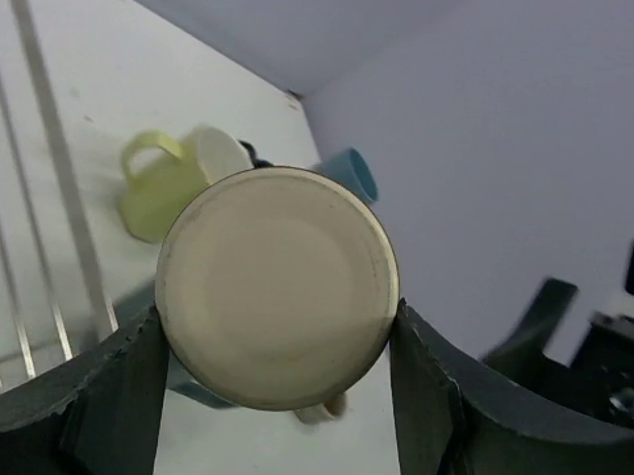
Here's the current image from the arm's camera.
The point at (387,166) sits 97 centimeters from the camera.
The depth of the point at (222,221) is 13 centimeters.
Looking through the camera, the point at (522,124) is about 86 centimeters away.
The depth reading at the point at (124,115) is 53 centimeters.
